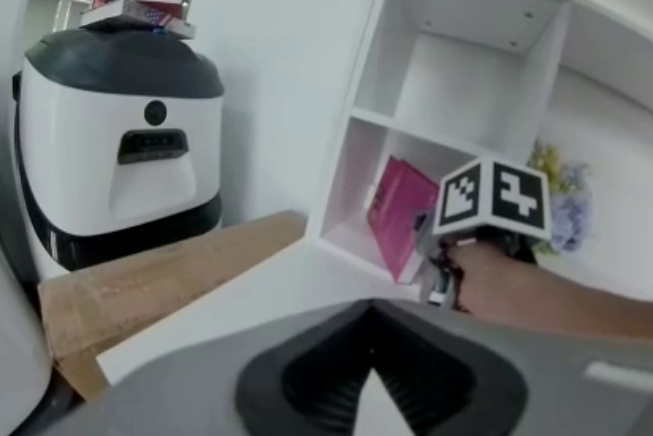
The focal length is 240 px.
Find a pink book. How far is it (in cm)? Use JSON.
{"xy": [406, 192], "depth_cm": 44.4}
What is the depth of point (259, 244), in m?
0.532
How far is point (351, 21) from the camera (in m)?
0.588
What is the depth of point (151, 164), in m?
0.444
